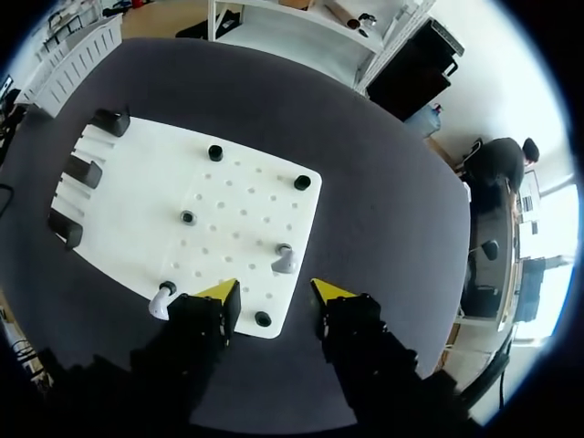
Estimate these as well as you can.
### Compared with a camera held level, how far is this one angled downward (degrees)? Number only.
71

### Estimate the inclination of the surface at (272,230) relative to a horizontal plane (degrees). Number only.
0

